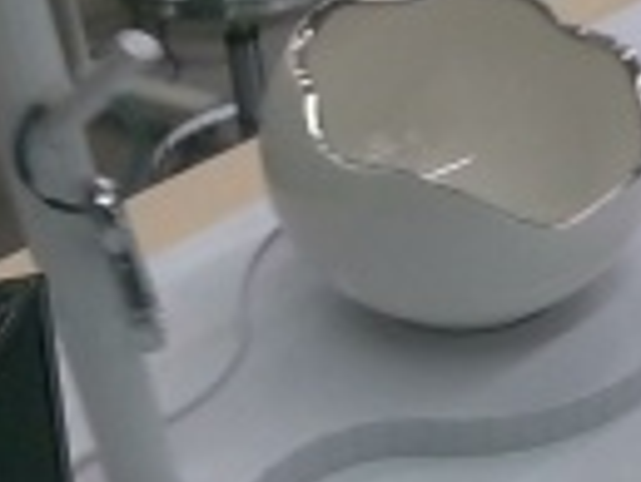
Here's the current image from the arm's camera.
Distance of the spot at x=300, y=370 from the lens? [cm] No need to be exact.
approx. 37 cm
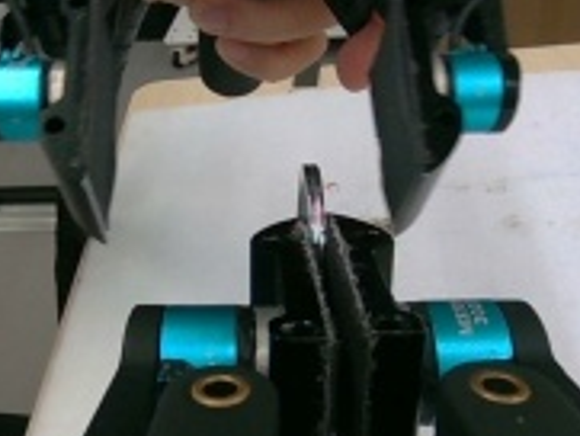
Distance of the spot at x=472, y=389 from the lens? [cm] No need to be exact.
approx. 7 cm
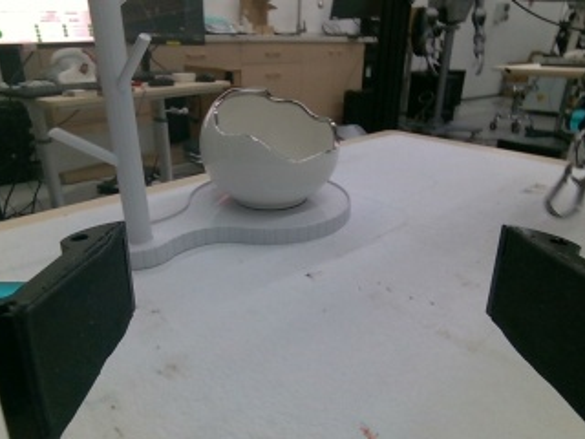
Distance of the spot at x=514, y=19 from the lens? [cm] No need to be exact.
approx. 420 cm
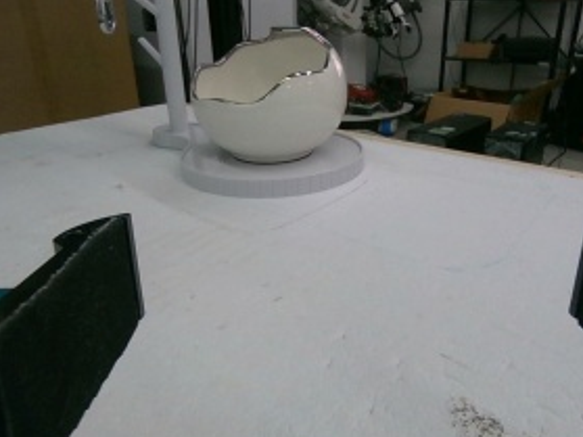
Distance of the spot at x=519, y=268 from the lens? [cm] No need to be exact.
approx. 25 cm
